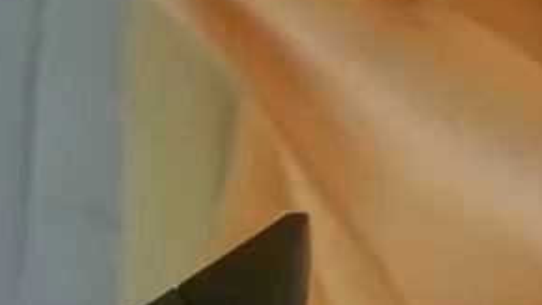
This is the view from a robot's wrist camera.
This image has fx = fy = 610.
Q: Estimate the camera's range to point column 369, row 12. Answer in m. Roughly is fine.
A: Approximately 0.17 metres.
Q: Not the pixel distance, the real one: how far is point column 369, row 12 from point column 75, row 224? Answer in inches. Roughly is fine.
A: Approximately 5 inches.
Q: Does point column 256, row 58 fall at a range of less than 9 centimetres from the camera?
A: No.
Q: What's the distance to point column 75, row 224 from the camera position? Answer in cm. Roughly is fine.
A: Approximately 23 centimetres.
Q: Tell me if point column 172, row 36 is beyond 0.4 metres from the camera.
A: No.
